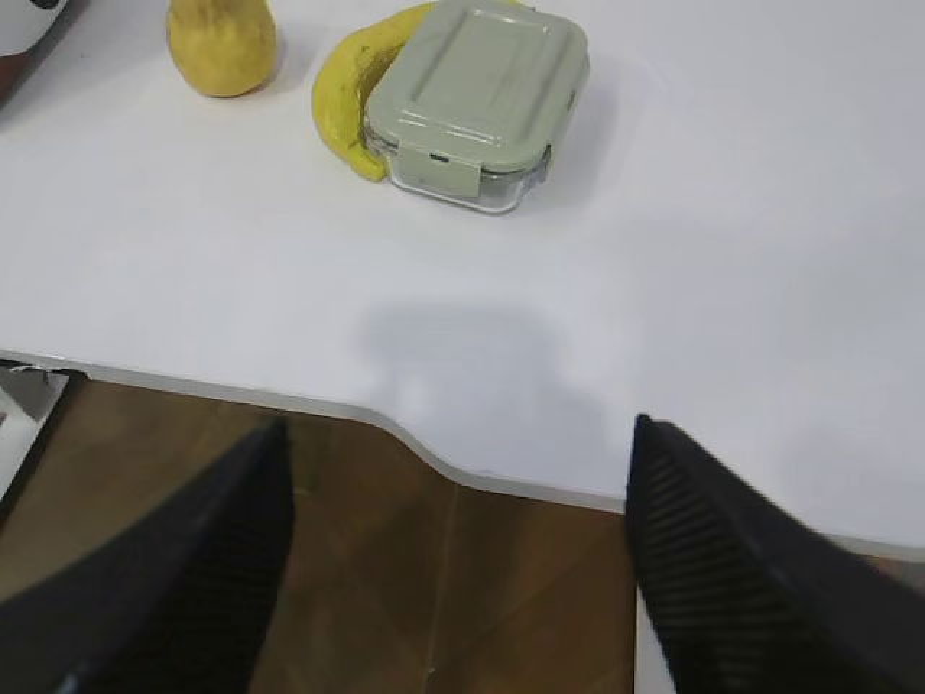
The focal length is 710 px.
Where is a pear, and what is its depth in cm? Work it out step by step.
Location: (220, 39)
Edges: (169, 48), (276, 48)
Apparent size = 276 − 169 = 107 px
Physical size ≈ 6.3 cm
Distance = focal length × physical size ÷ apparent size = 710 × 6.3 ÷ 107 = 41.8 cm
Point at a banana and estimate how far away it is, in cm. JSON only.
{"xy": [362, 58], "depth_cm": 43.6}
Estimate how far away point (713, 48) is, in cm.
52.0
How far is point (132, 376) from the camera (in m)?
0.351
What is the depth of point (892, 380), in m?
0.363
